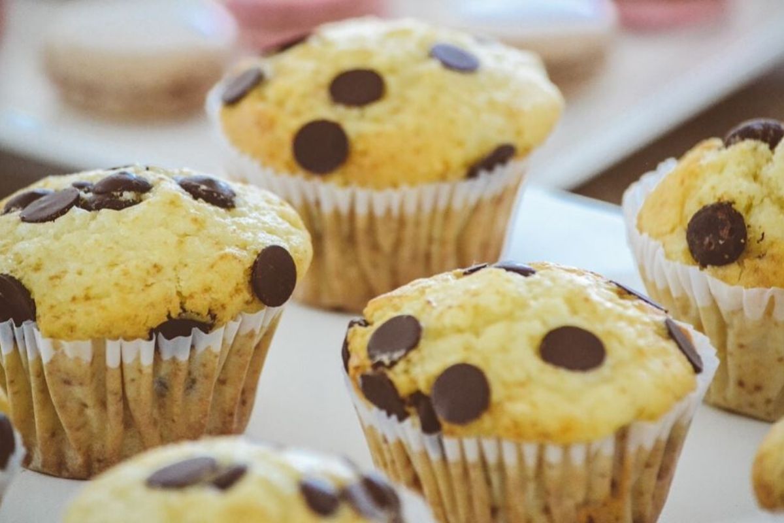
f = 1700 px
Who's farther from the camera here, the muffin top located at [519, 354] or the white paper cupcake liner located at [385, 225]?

The white paper cupcake liner.

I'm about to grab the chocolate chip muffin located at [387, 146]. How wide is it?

69 millimeters.

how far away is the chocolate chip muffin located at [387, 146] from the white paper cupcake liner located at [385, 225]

19 millimeters.

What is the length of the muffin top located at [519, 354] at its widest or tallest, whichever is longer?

59 millimeters.

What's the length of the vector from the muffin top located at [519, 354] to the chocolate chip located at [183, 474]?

66 millimeters.

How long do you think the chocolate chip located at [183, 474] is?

10 millimeters.

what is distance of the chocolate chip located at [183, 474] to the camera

240 millimeters.

